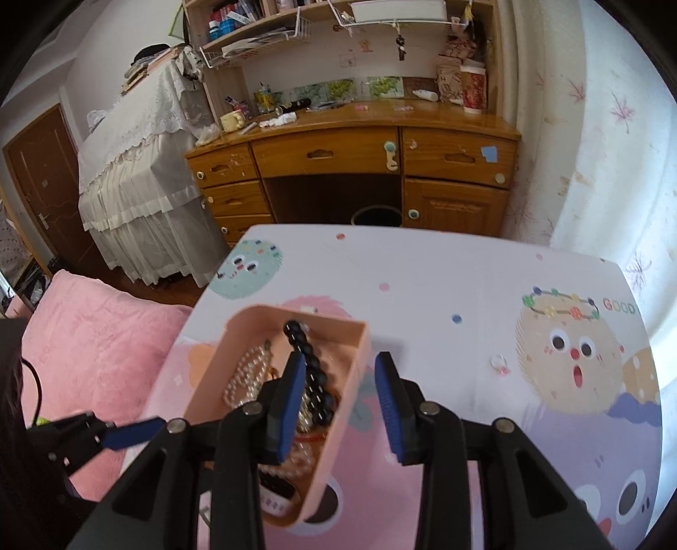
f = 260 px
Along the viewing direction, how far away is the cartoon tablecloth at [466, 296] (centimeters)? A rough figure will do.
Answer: approximately 26 centimeters
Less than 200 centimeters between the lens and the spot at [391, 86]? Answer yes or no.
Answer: yes
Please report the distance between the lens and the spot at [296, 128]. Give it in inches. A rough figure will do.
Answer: approximately 26 inches
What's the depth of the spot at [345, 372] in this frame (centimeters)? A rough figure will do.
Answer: approximately 23 centimeters
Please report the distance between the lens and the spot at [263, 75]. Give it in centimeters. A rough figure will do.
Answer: approximately 92 centimeters
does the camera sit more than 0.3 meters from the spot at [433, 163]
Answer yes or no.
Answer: yes
